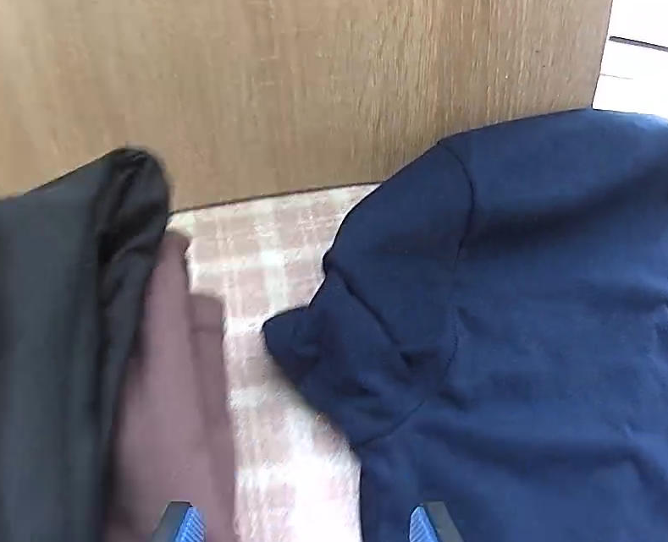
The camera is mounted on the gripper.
(1) How far off is the navy blue polo shirt at (637, 379) from pixel (220, 294)?
A. 258 millimetres
B. 122 millimetres
Solution: A.
(2) How far off is pixel (381, 527) from pixel (544, 536)?
A. 85 millimetres
B. 129 millimetres
C. 57 millimetres
D. 194 millimetres
Solution: A.
(3) How far off is pixel (425, 39) from pixel (486, 90)?
A. 51 millimetres
B. 236 millimetres
C. 110 millimetres
Solution: A.
